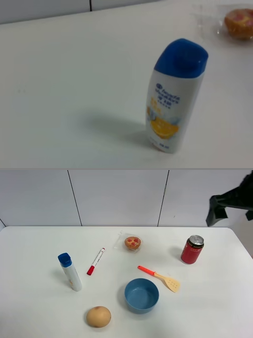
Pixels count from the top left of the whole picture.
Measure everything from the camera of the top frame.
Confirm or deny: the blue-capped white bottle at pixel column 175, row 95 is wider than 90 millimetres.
No
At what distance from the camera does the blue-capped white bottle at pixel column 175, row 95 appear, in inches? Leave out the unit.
11.7
